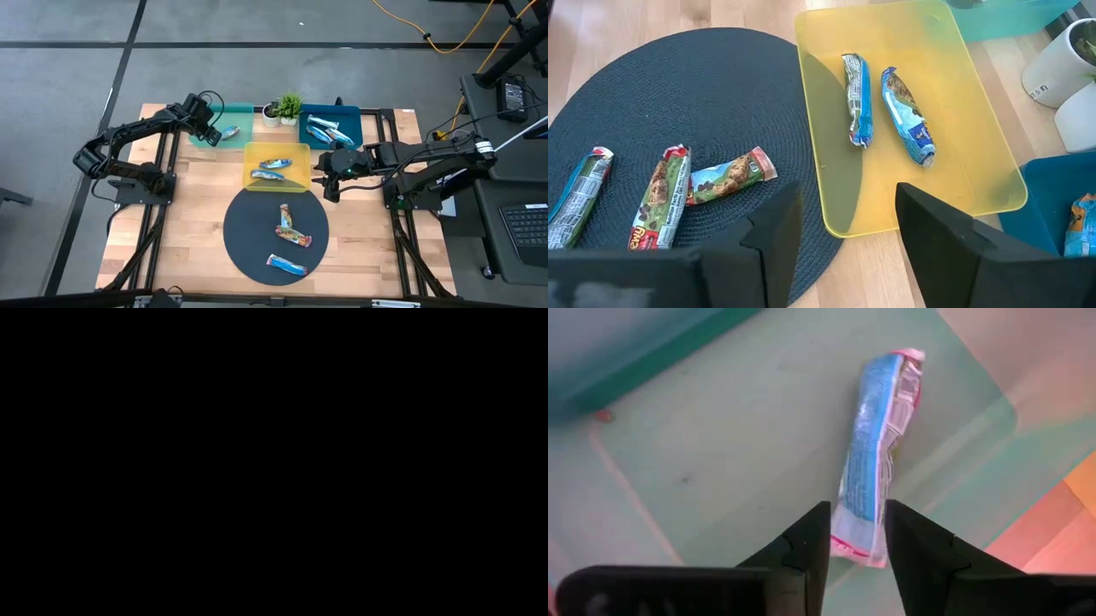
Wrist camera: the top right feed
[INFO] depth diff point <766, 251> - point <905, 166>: -26.2 cm.
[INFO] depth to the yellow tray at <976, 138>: 30.0 cm.
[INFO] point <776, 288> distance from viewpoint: 7.0 cm.
